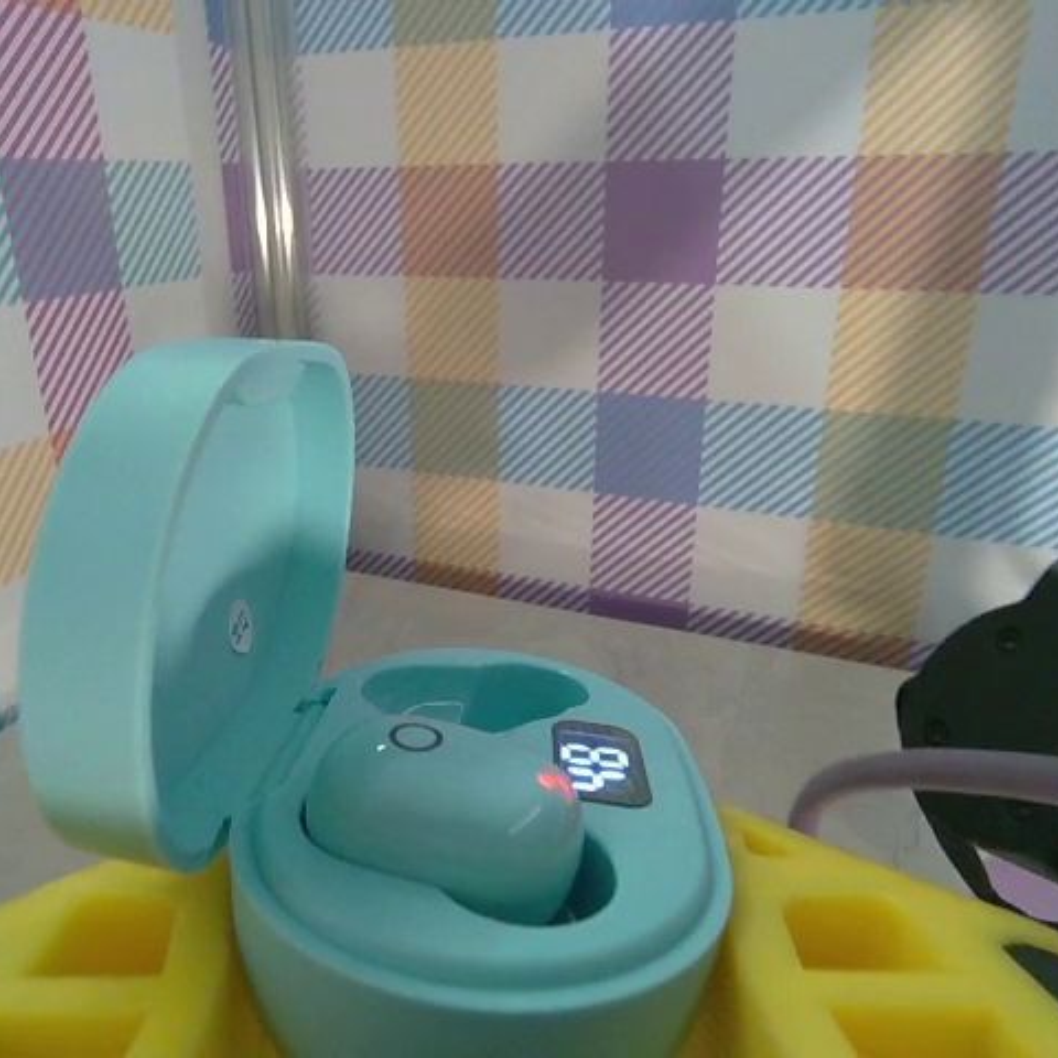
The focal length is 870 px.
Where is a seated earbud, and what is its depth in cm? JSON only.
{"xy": [435, 803], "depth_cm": 6.1}
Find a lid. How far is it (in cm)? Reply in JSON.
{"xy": [186, 578], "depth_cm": 7.2}
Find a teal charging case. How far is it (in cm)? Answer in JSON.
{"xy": [181, 715], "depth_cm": 7.1}
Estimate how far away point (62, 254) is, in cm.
58.5
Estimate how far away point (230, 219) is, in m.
0.737
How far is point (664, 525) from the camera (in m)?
0.729
